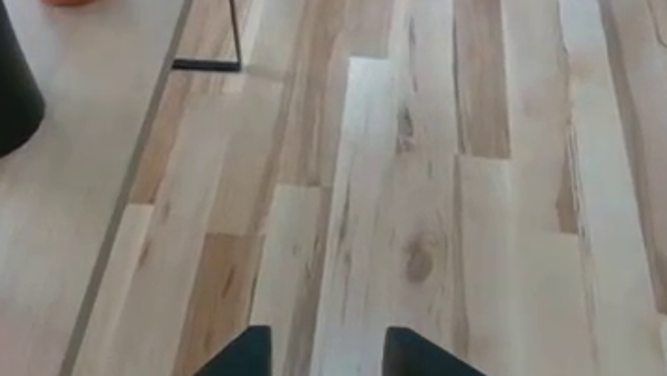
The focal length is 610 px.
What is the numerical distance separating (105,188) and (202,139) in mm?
220

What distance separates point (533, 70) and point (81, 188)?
41.3 cm

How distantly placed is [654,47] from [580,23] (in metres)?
0.067

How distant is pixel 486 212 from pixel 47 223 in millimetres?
310

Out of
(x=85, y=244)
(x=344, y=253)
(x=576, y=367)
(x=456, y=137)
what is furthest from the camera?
(x=456, y=137)

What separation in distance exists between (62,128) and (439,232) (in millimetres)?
266

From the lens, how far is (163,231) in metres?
0.437

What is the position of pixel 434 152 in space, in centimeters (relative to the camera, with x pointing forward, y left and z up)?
(49.1, -7.8, 2.7)

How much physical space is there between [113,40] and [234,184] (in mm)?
157

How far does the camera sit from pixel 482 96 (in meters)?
0.530

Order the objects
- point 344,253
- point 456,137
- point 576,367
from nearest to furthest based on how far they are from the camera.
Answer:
point 576,367, point 344,253, point 456,137

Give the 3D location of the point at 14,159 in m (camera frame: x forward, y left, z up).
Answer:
(0.286, 0.156, 0.014)

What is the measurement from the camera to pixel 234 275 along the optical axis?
41.7 centimetres

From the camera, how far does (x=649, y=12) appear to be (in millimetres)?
603

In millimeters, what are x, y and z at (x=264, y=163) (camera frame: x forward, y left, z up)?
(479, 55, 18)

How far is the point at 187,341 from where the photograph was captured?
0.386m

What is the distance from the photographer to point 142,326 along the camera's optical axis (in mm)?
390

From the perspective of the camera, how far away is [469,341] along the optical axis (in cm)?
39.4

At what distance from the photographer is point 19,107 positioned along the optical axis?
28.2 centimetres

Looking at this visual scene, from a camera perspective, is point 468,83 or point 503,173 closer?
point 503,173

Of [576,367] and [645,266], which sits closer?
[576,367]

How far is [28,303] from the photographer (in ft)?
0.783
